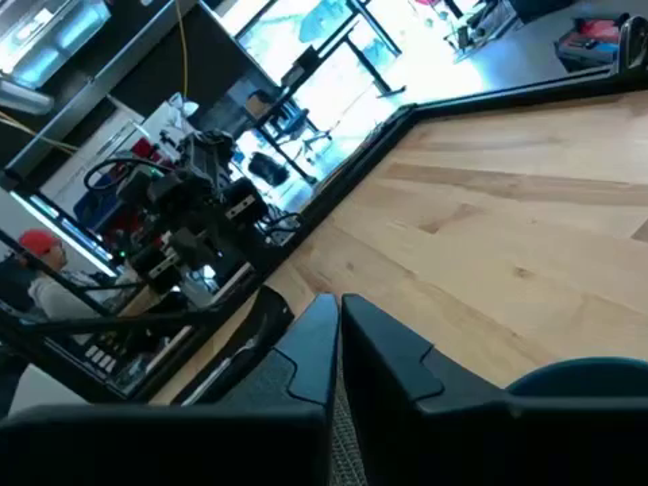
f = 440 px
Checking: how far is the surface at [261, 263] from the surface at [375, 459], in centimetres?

approximately 69 centimetres

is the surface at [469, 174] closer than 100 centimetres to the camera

yes

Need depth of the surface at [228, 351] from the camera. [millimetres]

approximately 656 millimetres

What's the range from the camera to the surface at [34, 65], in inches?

approximately 150 inches

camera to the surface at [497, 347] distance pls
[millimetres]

approximately 302 millimetres

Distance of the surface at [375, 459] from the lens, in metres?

approximately 0.08 metres

